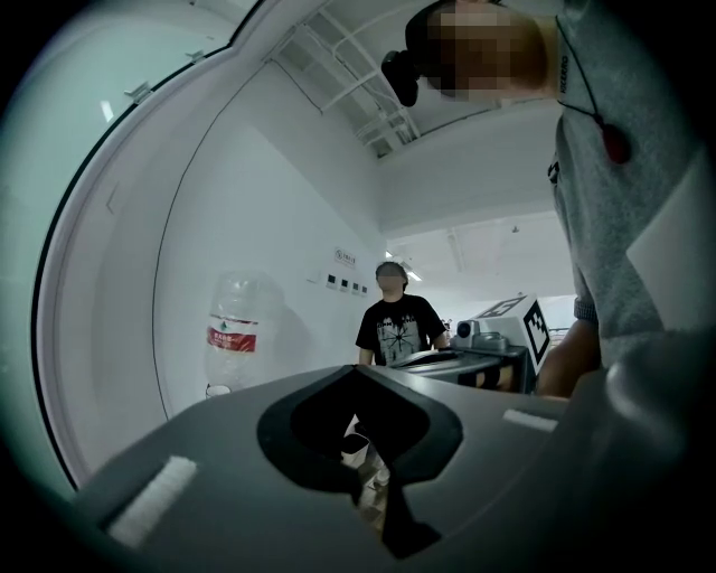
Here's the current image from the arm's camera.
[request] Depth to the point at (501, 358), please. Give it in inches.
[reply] 4.8
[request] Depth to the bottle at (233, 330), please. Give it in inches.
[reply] 17.7
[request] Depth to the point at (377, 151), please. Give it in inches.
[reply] 80.5
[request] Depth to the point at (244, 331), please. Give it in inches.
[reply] 18.4
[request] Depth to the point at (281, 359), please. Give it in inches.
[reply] 31.9
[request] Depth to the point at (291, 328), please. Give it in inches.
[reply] 34.8
